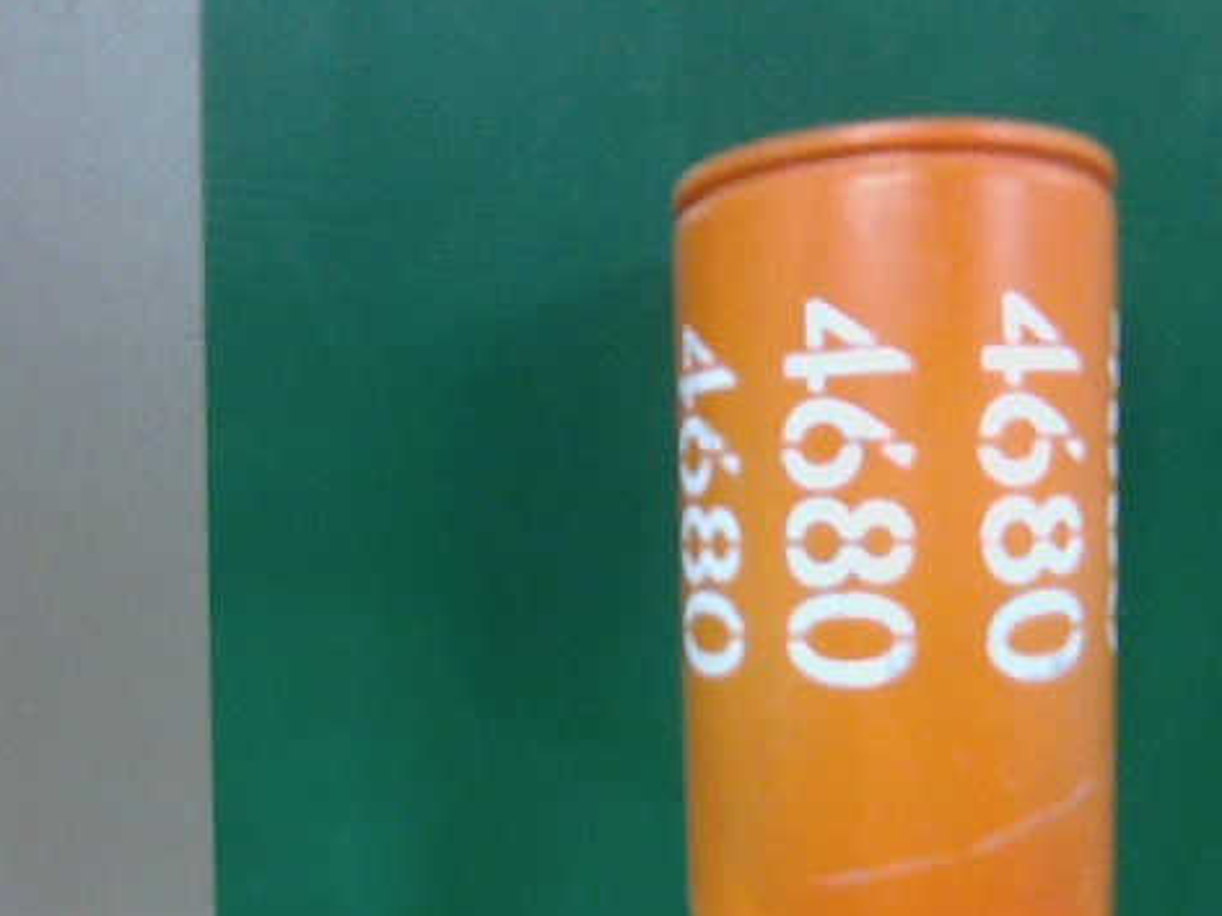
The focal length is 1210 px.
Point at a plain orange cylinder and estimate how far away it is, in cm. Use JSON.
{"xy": [898, 393], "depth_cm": 10.9}
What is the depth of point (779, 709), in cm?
11.5
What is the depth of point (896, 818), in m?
0.112
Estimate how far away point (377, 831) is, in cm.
15.1
